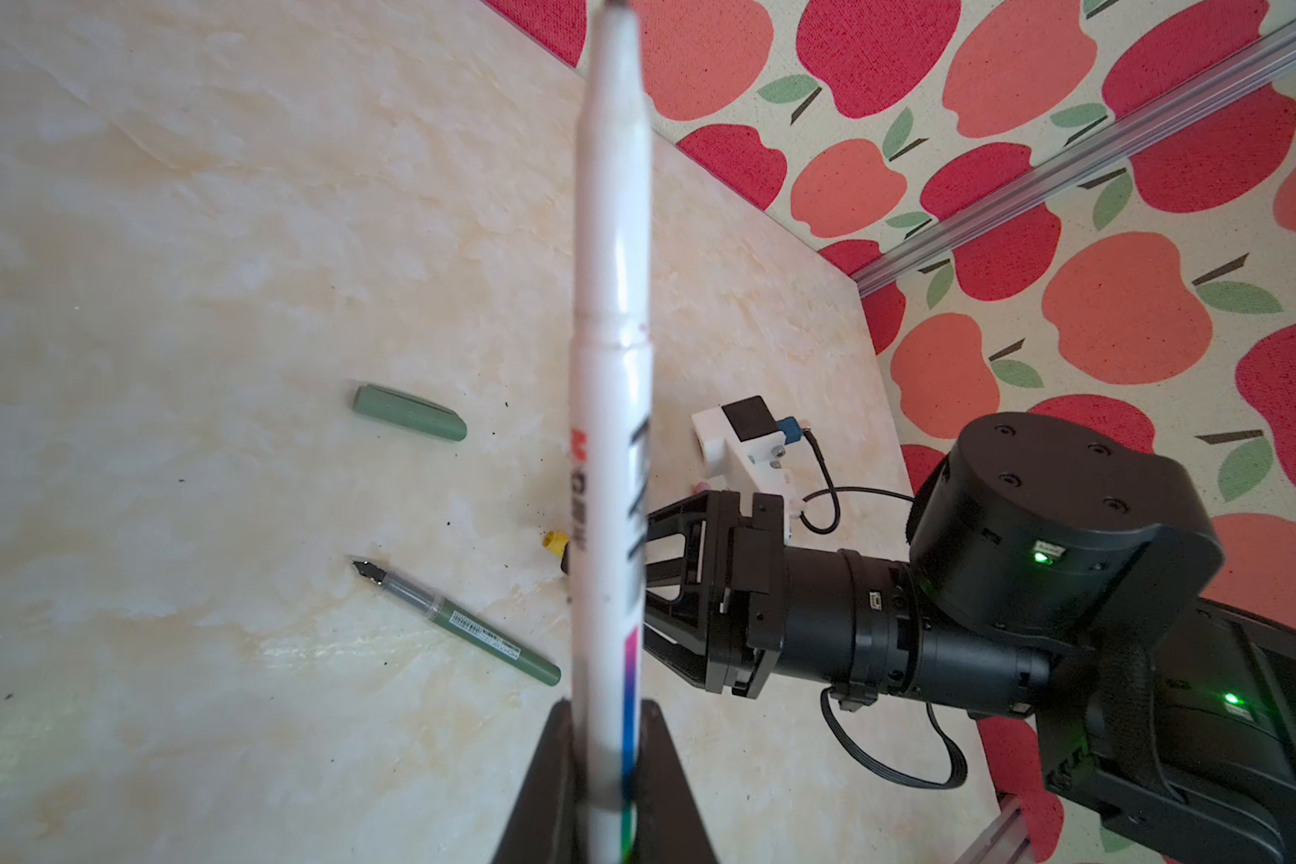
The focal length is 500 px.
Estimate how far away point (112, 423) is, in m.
0.195
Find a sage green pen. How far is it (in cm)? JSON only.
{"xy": [431, 604], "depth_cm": 24.2}
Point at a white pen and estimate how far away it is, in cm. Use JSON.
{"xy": [610, 352], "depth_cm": 5.6}
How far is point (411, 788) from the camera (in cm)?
22.3
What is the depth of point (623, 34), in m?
0.050
